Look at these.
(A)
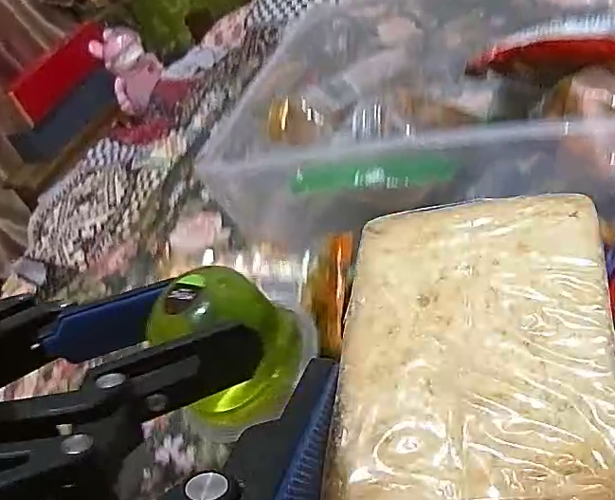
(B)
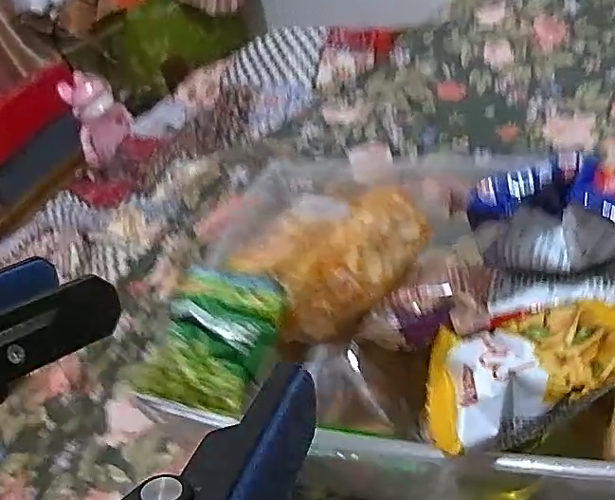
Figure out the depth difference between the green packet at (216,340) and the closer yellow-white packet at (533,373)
The green packet at (216,340) is farther by 7.2cm.
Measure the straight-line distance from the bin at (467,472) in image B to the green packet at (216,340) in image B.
Somewhere around 11.1cm.
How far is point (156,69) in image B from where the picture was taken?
About 157.4cm.
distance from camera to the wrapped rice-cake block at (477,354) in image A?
It's 10.3cm away.
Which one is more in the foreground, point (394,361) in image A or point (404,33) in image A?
I'd say point (394,361) in image A.
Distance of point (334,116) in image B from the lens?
62.4cm, roughly.
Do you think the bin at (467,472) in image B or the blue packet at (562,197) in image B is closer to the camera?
The bin is in front.
